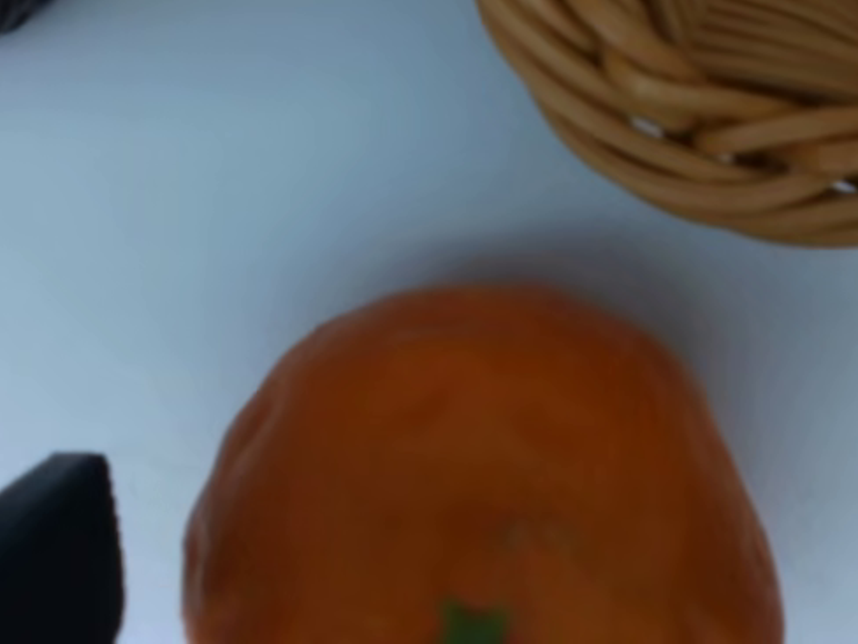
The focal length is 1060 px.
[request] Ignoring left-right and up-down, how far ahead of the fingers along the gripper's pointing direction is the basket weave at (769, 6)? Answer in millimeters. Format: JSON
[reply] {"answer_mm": 15}
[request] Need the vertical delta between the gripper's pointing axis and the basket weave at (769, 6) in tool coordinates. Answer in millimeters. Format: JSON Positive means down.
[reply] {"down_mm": -53}
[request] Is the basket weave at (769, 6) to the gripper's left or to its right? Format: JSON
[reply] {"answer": "right"}
